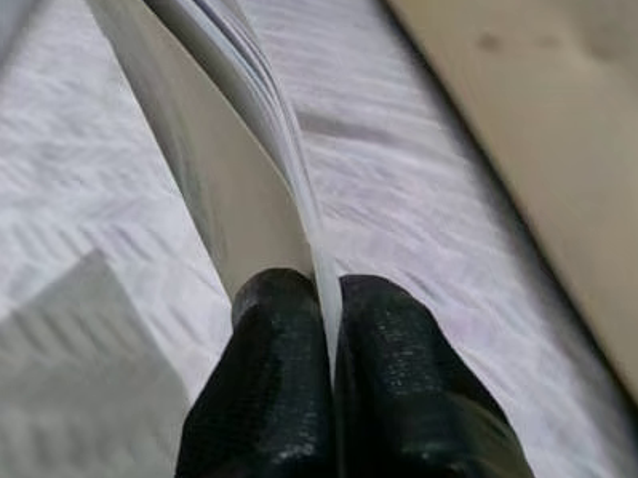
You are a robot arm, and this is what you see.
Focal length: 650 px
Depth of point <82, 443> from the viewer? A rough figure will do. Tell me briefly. Point <82, 443> lies at roughly 31 cm from the camera.
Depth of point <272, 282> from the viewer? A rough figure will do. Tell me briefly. Point <272, 282> lies at roughly 8 cm from the camera.
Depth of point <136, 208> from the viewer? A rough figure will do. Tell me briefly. Point <136, 208> lies at roughly 45 cm from the camera.
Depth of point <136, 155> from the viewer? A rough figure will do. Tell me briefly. Point <136, 155> lies at roughly 50 cm from the camera.
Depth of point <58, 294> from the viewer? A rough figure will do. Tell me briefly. Point <58, 294> lies at roughly 37 cm from the camera.
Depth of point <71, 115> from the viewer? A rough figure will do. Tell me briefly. Point <71, 115> lies at roughly 52 cm from the camera.
